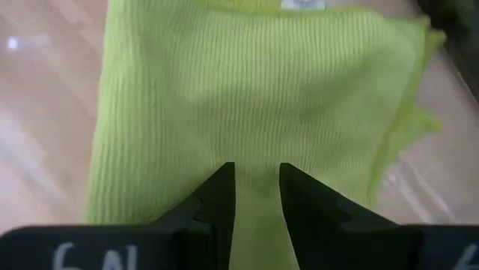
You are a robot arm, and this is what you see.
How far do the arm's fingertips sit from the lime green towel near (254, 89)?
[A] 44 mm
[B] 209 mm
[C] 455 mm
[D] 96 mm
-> [A] 44 mm
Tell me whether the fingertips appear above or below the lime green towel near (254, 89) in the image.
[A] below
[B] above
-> [A] below
